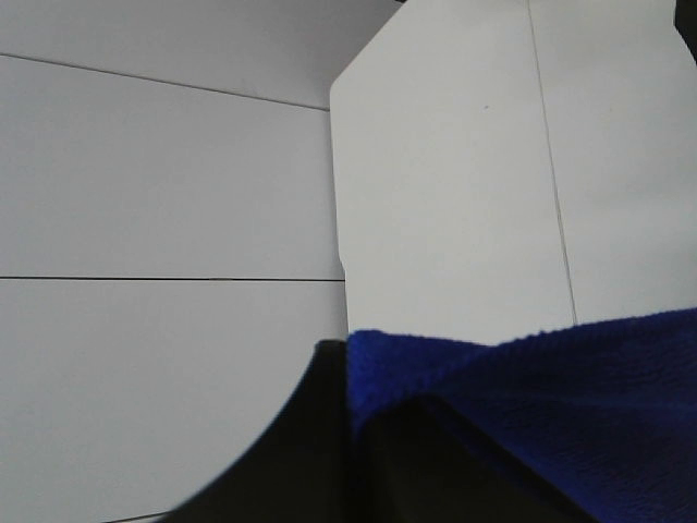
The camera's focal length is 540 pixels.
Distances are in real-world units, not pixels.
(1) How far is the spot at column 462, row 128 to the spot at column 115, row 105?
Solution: 69.0 cm
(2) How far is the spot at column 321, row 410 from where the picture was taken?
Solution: 8.7 cm
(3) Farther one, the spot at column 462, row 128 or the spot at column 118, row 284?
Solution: the spot at column 118, row 284
